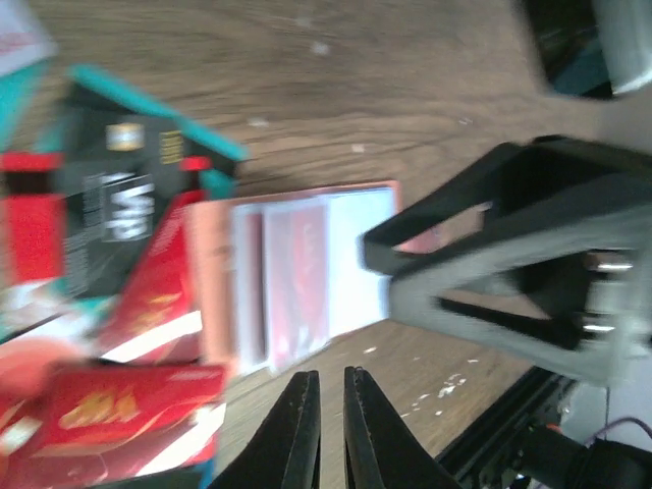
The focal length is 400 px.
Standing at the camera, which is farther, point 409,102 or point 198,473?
point 409,102

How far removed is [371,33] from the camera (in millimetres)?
262

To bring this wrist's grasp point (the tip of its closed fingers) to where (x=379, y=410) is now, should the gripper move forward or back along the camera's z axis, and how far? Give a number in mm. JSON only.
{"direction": "back", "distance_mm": 24}

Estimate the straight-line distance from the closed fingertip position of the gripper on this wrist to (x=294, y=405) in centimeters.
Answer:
2.4

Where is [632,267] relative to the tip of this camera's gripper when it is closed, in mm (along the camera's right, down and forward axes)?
(80, -30, 10)

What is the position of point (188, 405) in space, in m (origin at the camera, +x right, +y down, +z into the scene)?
(-0.077, 0.086, 0.215)

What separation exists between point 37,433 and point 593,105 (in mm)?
611

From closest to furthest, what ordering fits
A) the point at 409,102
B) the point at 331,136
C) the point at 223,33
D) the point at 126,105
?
the point at 126,105 < the point at 223,33 < the point at 331,136 < the point at 409,102

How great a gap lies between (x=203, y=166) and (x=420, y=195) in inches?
6.92

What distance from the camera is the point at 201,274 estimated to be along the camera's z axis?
0.687 ft

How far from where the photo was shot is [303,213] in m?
0.231

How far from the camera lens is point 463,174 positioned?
15.2 centimetres

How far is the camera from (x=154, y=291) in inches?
7.81

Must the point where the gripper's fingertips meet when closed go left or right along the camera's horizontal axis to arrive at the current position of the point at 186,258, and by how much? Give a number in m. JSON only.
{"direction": "left", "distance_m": 0.075}

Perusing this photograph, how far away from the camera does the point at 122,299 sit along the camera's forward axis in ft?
0.625

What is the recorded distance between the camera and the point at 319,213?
0.786ft

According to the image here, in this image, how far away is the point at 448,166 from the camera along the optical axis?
33.3 cm

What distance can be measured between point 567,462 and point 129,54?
542 mm

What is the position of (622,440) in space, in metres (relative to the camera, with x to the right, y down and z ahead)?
(0.522, 0.343, 0.703)

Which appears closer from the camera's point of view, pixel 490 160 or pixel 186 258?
pixel 490 160

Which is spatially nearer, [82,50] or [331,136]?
[82,50]

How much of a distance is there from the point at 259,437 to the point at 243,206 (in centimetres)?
15.5

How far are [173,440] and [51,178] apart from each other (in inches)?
5.63

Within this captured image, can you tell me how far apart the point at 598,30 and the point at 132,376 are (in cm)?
23.2

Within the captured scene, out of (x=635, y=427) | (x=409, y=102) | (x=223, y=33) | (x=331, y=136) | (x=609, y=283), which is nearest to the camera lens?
(x=609, y=283)

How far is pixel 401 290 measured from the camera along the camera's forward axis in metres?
0.118

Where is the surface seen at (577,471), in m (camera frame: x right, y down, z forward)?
(0.265, 0.239, 0.423)
